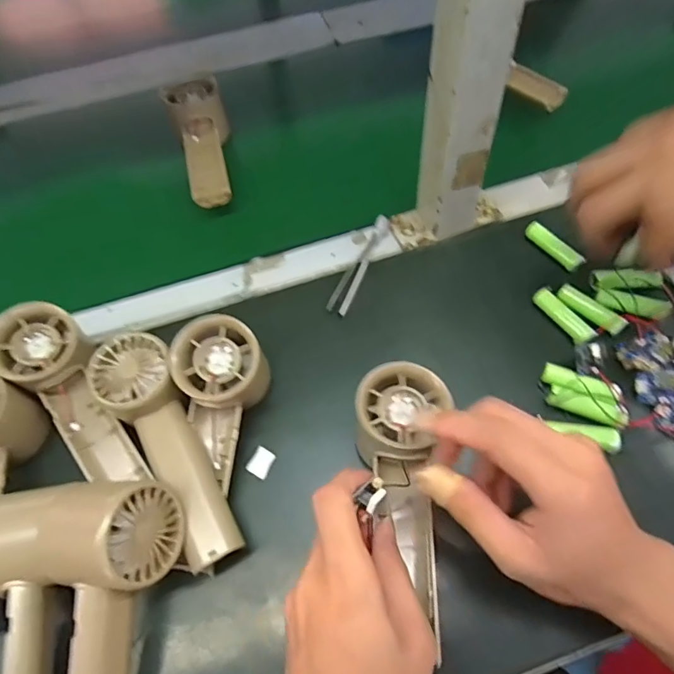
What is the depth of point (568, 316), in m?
0.360
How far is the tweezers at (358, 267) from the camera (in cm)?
40.5
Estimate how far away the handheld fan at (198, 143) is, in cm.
46.8
